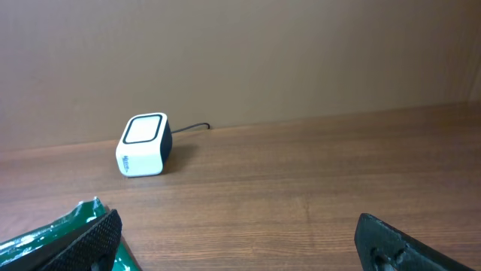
1. Work out how the tool tip must move in its own frame to touch the teal packet. [centimeters] Use signs: + is right and up and forward.
[-30.1, -20.4, 16.0]
